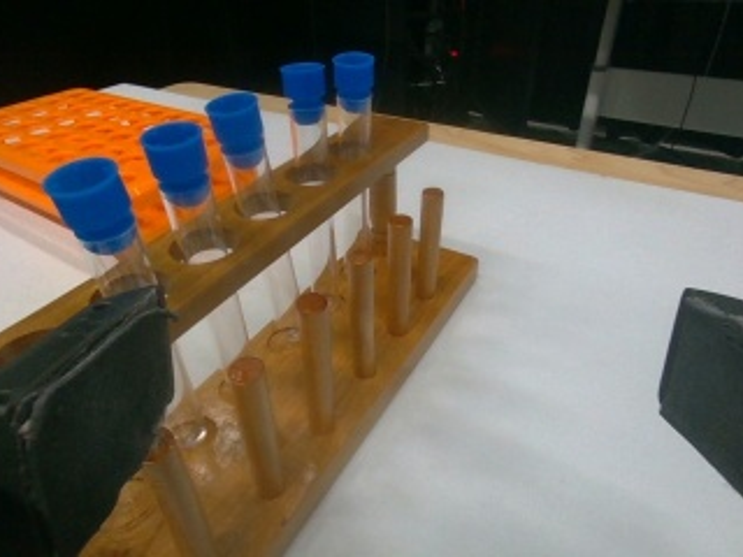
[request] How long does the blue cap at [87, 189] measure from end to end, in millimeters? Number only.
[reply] 22
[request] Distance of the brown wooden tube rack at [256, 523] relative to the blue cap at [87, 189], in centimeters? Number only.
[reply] 11.2
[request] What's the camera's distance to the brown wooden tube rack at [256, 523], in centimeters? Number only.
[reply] 16.0
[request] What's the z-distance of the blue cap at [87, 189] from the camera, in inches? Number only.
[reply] 4.6
